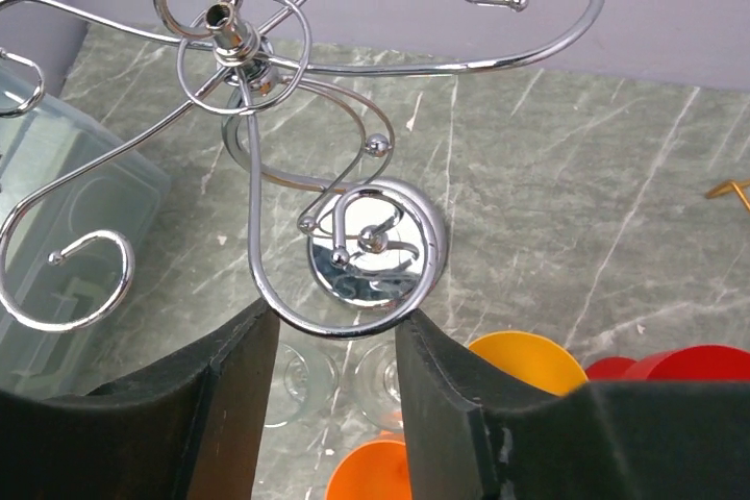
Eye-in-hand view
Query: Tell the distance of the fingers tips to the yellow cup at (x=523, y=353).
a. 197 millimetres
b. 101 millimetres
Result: a
